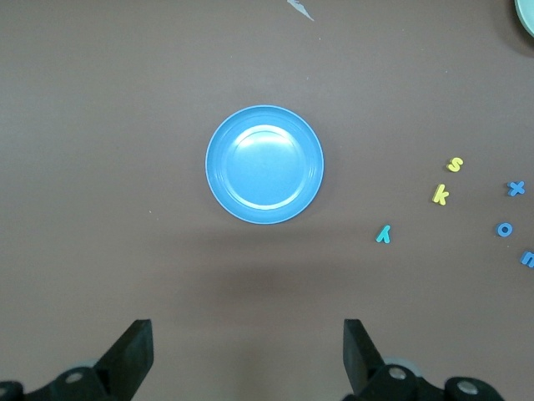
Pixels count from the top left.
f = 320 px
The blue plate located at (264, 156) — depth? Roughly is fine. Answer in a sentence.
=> I'd estimate 56 cm.
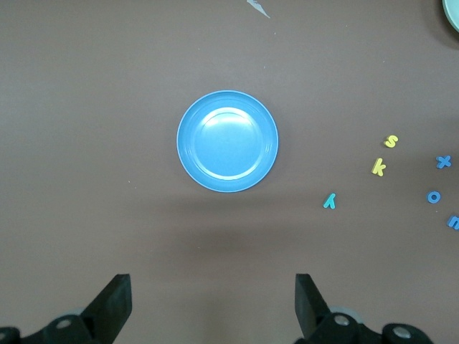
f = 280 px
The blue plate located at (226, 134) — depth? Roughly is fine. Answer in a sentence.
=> I'd estimate 56 cm.
